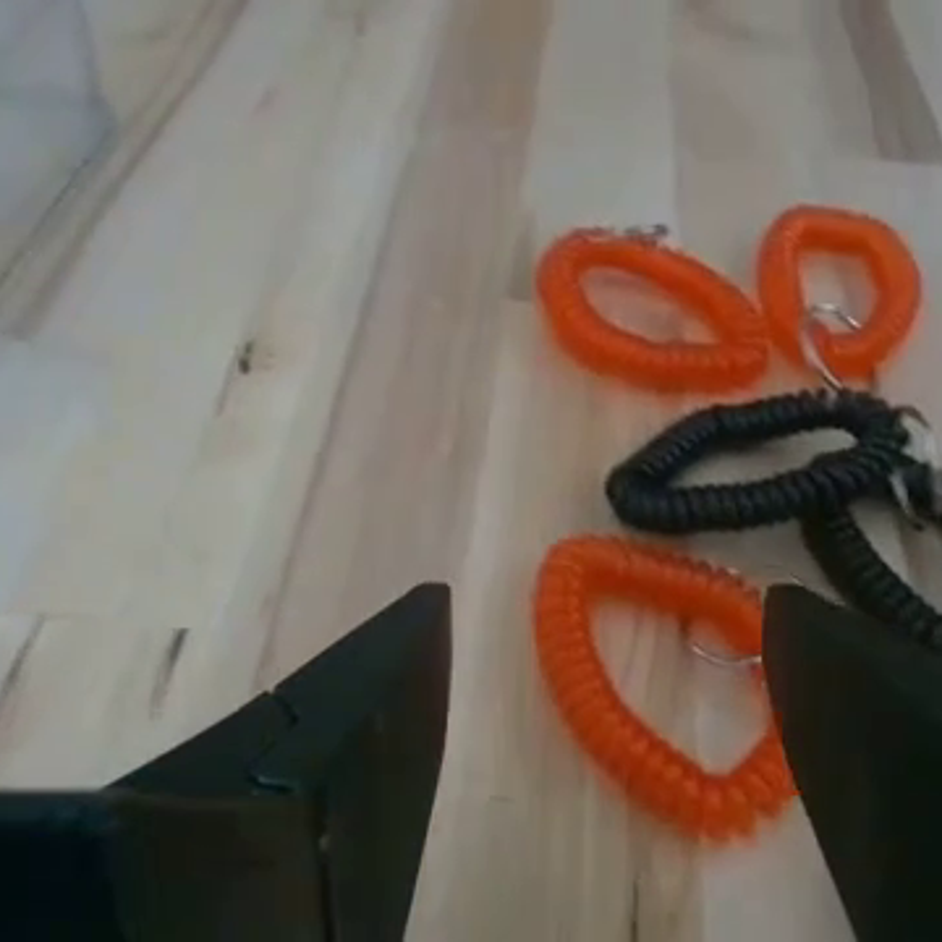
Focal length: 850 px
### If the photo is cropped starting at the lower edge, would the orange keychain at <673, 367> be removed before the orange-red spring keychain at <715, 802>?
no

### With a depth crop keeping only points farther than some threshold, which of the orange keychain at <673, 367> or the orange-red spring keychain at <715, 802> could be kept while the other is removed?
the orange keychain

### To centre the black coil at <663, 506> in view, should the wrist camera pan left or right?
right

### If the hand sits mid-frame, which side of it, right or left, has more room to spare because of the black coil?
left

